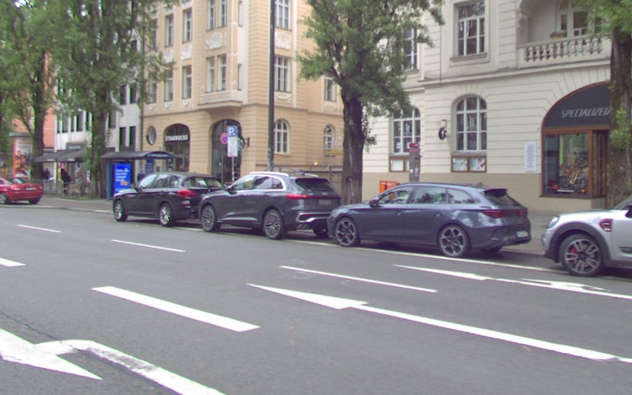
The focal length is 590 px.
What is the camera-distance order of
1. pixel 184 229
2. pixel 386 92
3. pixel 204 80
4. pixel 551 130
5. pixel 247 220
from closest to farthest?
pixel 247 220 → pixel 184 229 → pixel 386 92 → pixel 551 130 → pixel 204 80

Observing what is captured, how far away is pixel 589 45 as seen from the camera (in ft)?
72.3

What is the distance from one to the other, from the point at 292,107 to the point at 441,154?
603 inches

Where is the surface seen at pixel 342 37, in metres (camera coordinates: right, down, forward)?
(0.83, -4.81, 18.17)

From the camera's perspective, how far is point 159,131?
44828 millimetres

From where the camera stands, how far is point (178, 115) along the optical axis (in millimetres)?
42939

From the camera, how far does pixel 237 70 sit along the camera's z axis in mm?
37309

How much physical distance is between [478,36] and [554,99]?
820 cm

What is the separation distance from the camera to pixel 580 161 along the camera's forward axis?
22.0m

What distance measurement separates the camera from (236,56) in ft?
122

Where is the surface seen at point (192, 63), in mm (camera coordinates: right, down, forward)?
(-8464, -9061, 41485)

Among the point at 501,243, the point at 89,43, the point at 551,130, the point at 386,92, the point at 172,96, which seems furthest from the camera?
the point at 172,96

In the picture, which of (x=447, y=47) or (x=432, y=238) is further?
(x=447, y=47)

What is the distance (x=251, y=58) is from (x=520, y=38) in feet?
61.2

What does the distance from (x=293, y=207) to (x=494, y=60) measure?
43.0 feet

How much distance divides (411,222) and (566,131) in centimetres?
1222

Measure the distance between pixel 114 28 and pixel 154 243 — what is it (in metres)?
23.2

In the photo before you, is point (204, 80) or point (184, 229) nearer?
point (184, 229)

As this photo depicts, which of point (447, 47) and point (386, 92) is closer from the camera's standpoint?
point (386, 92)

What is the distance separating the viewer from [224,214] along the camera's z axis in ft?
52.4

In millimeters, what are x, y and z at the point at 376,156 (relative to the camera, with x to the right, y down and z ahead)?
(3076, -1973, 29623)

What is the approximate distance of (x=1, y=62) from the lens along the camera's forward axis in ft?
125

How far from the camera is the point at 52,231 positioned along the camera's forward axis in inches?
655
